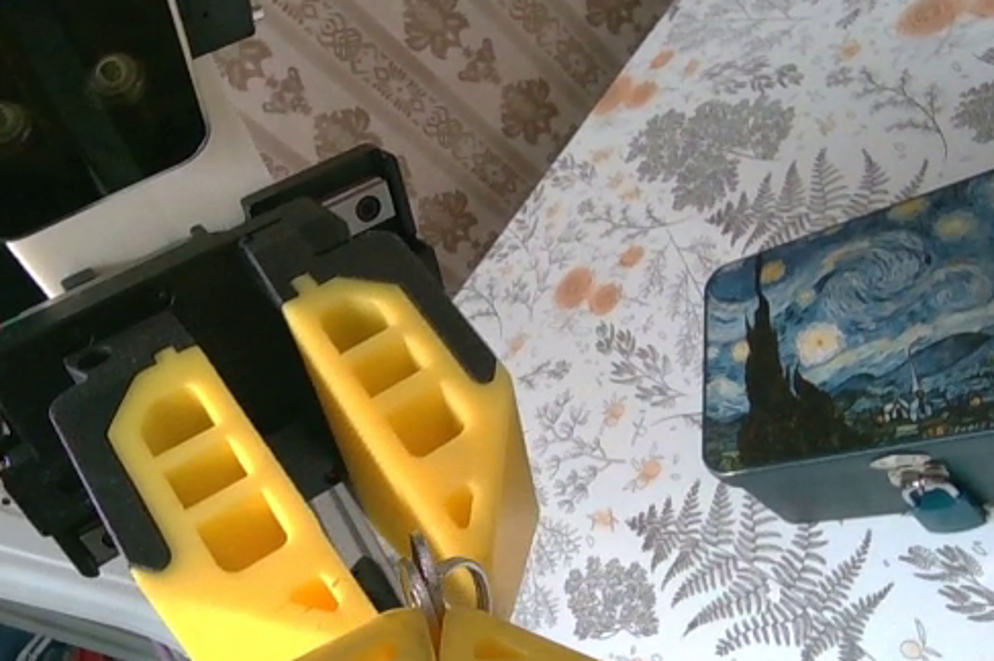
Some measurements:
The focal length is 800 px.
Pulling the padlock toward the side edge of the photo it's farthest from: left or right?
left
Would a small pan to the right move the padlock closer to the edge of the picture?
no
